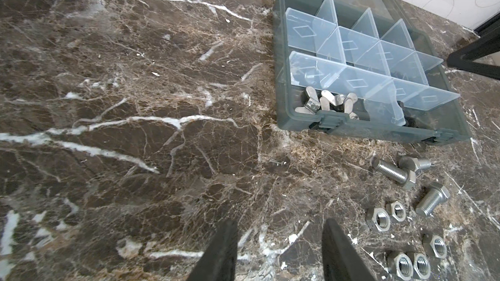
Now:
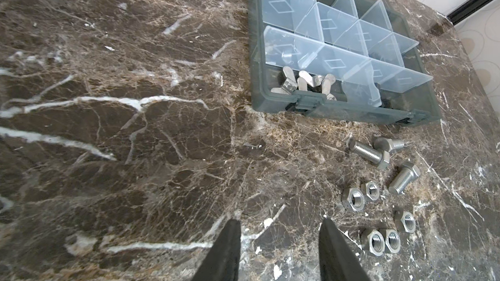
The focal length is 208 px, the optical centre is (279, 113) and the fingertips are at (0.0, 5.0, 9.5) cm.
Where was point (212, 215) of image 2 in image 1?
[241, 228]
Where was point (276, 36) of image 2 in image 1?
[300, 59]
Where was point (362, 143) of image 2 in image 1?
[386, 162]
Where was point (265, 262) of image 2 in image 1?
[290, 278]
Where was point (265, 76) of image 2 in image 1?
[290, 97]
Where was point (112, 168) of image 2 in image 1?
[155, 180]
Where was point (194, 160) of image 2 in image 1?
[225, 175]
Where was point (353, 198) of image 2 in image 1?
[378, 218]
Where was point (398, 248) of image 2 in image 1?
[428, 274]
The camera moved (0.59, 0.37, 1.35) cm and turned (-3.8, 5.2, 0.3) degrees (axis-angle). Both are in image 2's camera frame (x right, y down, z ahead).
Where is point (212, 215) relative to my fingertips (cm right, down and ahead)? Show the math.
In image 1: (241, 228)
Lens distortion: small
With the camera's turn undone = (241, 228) rotated by (3.8, -5.2, -0.3) degrees = (223, 213)
Shift in x = 223 - 212 = 11 px
Pixels from centre = 223 - 279 = -56 px
Depth = (focal length * move right - pixels from centre * move ahead) / shift = (208 * 0.59 - (-56) * 1.35) / 11 = (122.72 - (-75.6)) / 11 = 198.32 / 11 = 18.0 cm
Right of the camera ~ -5.8 cm
Down from the camera ~ 8.4 cm
Offset = (right, down, depth) - fingertips = (-5.8, 8.4, 18.0) - (0.0, 5.0, 9.5) = (-5.8, 3.4, 8.5) cm
Between the fingers? no
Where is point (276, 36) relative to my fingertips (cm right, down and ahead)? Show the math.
In image 1: (300, 59)
Lens distortion: small
With the camera's turn undone = (300, 59) rotated by (3.8, -5.2, -0.3) degrees = (281, 44)
Shift in y = 44 - 36 = 8 px, too small to triangulate
Depth by eye ~ 21.7 cm
Right of the camera ~ -0.3 cm
Down from the camera ~ -7.6 cm
Offset = (right, down, depth) - fingertips = (-0.3, -7.6, 21.7) - (0.0, 5.0, 9.5) = (-0.3, -12.6, 12.2) cm
Between the fingers? no
